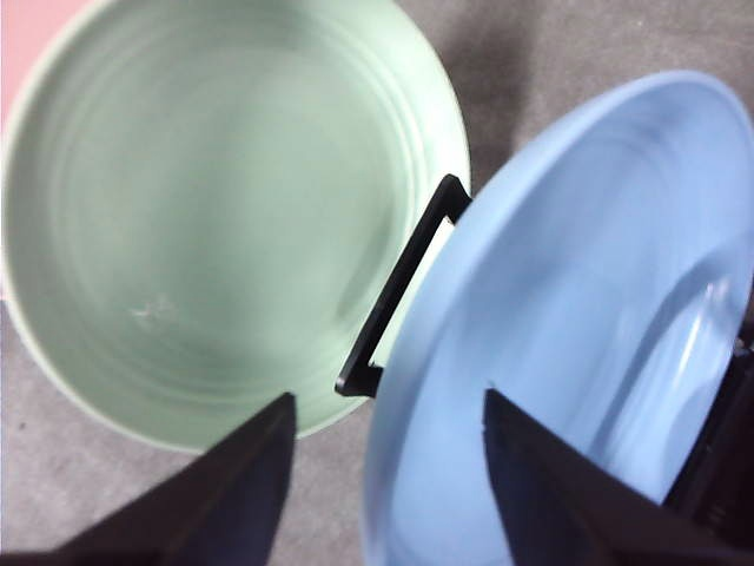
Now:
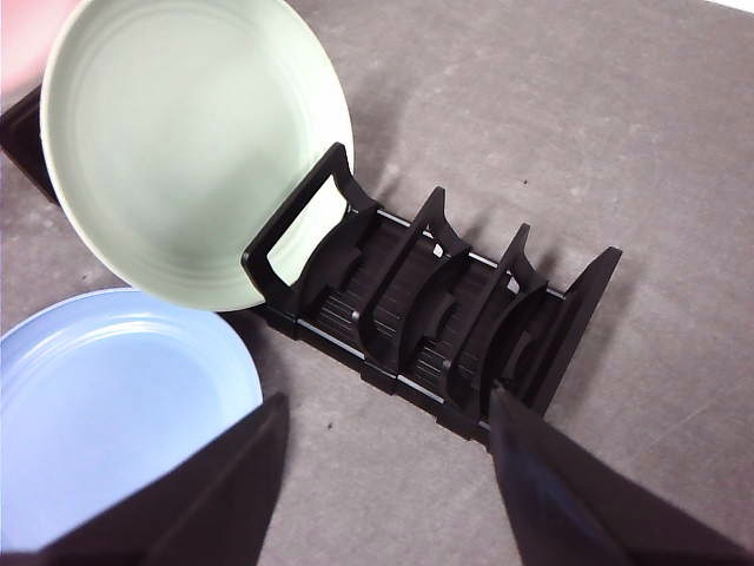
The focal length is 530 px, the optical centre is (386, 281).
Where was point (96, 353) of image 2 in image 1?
hidden
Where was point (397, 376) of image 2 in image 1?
hidden
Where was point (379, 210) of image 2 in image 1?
hidden
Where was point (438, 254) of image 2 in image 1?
hidden
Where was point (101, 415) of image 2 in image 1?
hidden
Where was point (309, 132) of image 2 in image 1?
[402, 140]
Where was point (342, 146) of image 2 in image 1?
[455, 179]
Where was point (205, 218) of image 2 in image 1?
[283, 308]
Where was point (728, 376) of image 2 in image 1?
out of view
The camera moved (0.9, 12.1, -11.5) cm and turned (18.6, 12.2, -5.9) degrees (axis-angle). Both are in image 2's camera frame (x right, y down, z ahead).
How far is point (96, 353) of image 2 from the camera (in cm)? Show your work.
Match in image 1: hidden, so can't triangulate
Depth by eye ≈ 35.6 cm
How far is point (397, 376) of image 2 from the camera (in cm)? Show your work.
Match in image 1: hidden, so can't triangulate
Depth by eye ≈ 32.9 cm
